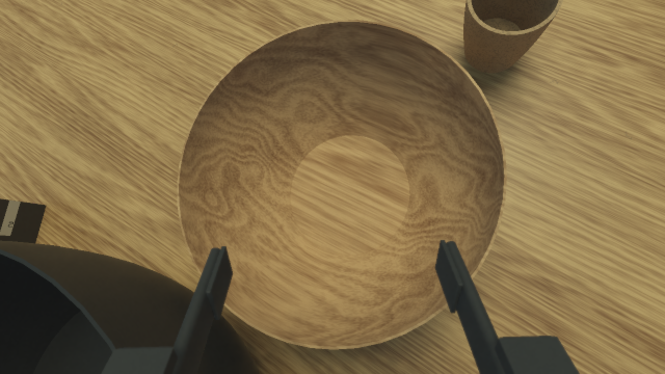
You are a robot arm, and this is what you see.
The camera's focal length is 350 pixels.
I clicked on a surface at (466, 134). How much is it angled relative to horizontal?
64 deg.
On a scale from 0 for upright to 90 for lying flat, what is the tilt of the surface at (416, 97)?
33 deg.
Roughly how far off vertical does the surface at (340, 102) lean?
42 deg.
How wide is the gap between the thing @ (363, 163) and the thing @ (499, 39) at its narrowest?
34 millimeters.
